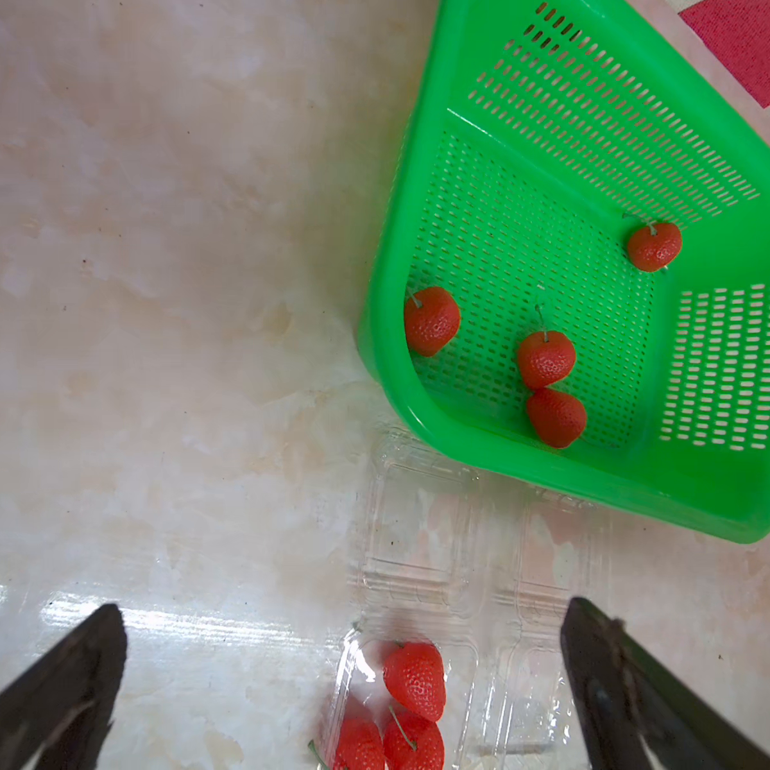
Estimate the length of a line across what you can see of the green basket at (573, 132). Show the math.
True size ≈ 26.4 cm
Opposite edges: (553, 487), (669, 45)
Size in pixels = √((669 - 553)² + (487 - 45)²) = 457 px
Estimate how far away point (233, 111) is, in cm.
25.8
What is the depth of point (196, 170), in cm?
24.9
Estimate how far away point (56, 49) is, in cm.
22.2
